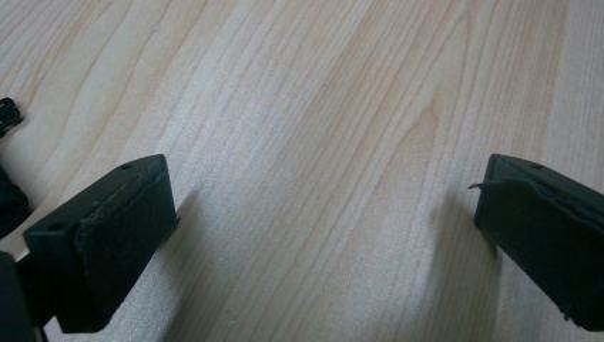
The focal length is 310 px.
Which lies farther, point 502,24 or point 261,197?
point 502,24

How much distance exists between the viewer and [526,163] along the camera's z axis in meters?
0.076

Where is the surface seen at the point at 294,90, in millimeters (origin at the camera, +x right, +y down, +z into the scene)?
(-3, -30, 114)

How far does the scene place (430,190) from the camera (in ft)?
0.326

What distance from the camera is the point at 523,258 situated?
72mm

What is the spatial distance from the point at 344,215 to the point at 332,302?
2.5cm

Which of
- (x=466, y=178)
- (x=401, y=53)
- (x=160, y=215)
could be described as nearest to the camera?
(x=160, y=215)

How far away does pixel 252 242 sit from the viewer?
9.3 cm

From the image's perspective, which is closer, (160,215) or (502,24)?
(160,215)

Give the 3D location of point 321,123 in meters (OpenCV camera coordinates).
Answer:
(0.007, -0.017, 0.109)

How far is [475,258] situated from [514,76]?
73 mm

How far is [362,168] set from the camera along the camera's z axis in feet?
0.335

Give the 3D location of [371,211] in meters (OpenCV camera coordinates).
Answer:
(0.021, 0.013, 0.097)

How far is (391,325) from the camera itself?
0.084 m

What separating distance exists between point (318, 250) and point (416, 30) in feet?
0.317

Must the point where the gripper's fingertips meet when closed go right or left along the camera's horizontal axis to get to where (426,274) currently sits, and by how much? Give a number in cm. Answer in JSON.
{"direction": "right", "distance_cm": 2.6}

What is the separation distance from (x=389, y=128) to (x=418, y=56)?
0.036 metres

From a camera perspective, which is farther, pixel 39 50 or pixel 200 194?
pixel 39 50

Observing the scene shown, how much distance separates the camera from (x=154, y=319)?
0.085 meters

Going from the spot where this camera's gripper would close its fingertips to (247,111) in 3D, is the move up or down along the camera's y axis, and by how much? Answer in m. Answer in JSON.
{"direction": "up", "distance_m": 0.023}

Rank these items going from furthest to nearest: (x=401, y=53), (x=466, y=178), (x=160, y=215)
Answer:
(x=401, y=53) → (x=466, y=178) → (x=160, y=215)

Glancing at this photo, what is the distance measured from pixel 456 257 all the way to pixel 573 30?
0.365ft

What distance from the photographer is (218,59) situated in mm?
120

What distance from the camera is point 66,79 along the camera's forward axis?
116mm

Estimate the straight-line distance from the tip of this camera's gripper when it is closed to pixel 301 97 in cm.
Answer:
3.1

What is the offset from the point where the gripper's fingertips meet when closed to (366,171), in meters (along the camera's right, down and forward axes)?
(0.011, -0.002, -0.010)
